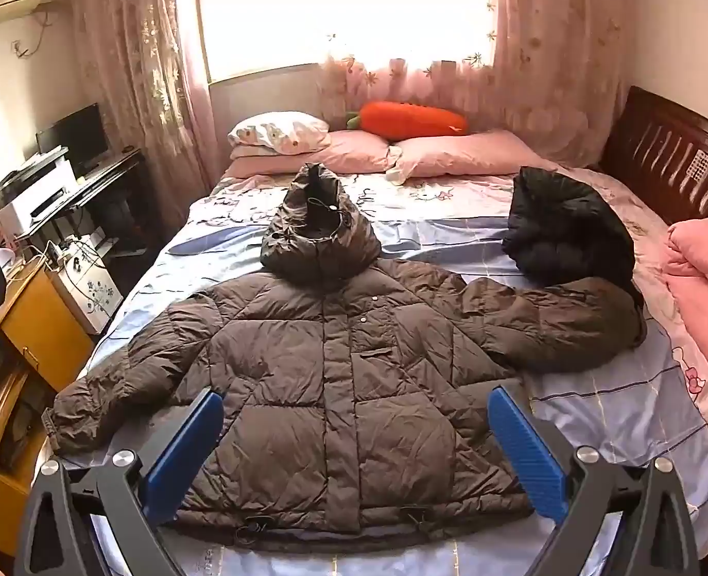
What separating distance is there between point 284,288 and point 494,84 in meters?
1.344

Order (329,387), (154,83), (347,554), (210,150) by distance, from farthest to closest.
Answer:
(210,150)
(154,83)
(329,387)
(347,554)

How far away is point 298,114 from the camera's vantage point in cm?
115.6

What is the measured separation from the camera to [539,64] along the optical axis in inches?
40.18

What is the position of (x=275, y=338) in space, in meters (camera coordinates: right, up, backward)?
(-0.133, -0.085, -0.524)

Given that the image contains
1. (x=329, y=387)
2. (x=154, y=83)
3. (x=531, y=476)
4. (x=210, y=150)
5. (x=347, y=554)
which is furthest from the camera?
(x=210, y=150)

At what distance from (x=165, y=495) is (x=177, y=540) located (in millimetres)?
418

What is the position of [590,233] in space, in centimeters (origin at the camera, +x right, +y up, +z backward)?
(47.7, 11.6, -50.5)

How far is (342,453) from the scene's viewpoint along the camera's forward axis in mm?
379

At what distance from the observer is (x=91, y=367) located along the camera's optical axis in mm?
518

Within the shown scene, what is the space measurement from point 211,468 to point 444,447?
0.319m

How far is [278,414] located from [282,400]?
2.4 centimetres

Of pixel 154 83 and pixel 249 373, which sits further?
pixel 154 83

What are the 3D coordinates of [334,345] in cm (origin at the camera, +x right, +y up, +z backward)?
(-3.2, -9.5, -51.5)

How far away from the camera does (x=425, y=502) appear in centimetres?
32.1

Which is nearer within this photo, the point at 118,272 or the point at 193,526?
the point at 193,526

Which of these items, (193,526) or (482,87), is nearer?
(193,526)

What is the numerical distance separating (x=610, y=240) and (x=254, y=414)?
0.734 metres

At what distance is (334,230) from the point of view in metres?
0.665

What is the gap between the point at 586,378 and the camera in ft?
1.423

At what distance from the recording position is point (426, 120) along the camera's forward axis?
121.2 centimetres

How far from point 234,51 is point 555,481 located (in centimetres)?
183.2

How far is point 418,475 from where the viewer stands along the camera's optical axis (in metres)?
0.342
